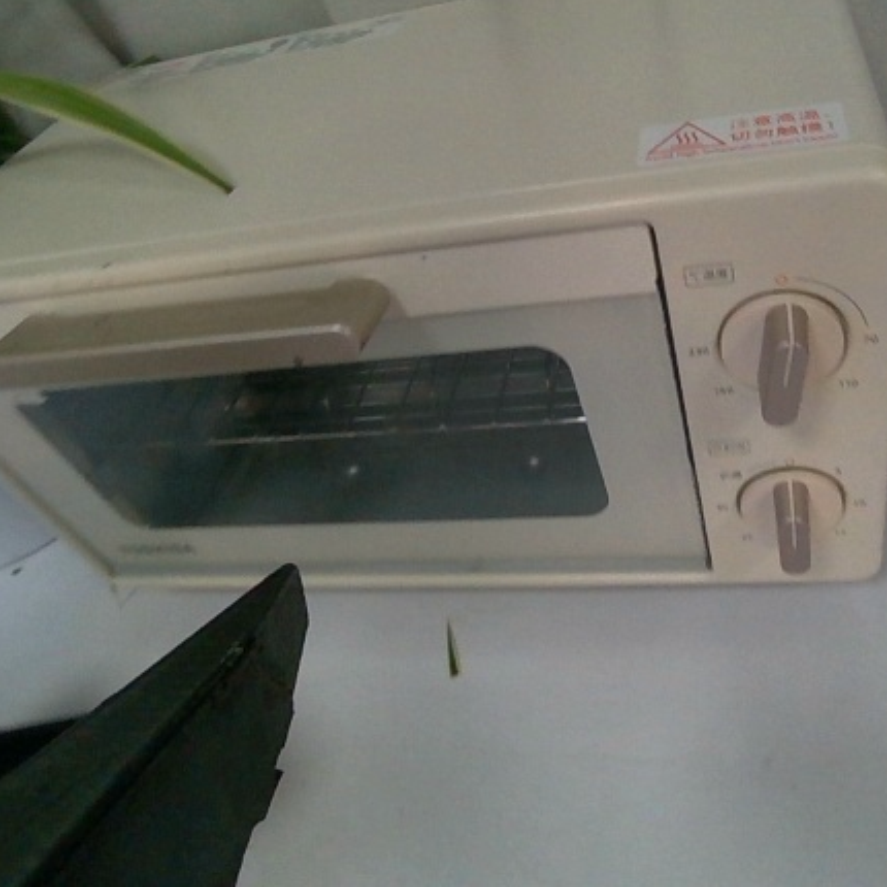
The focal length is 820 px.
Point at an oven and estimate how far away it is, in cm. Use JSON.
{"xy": [413, 269], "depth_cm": 23.3}
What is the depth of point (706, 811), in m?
0.29
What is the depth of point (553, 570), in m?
0.33
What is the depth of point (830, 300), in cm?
22.2
